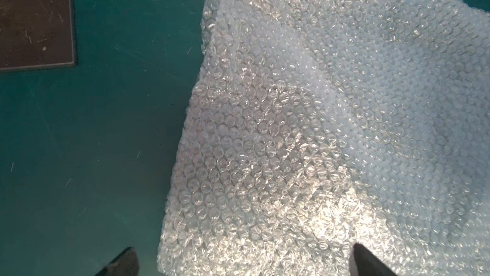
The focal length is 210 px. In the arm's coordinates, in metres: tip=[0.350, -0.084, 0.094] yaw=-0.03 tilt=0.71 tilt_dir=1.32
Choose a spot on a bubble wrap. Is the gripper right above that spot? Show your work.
Bubble wrap: at (337, 120)
Spot straight below the gripper: (227, 209)
Gap right in the image: about 0.094 m
Gap up in the image: about 0.066 m
Image right, in the arm's axes = (cos(yaw), sin(yaw)) = (cos(-0.03), sin(-0.03)) = (1.000, -0.030)
Image up, in the arm's axes = (-sin(yaw), cos(yaw)) = (0.030, 1.000)
Move = gap right * image right + gap up * image up = 0.094 * (1.000, -0.030) + 0.066 * (0.030, 1.000) = (0.096, 0.063) m
New position = tip + move = (0.350, -0.084) + (0.096, 0.063) = (0.446, -0.021) m
Length of the move = sqrt(0.096^2 + 0.063^2) = 0.115 m
Lined up (within 0.02 m)? 0.115 >= 0.02, so no
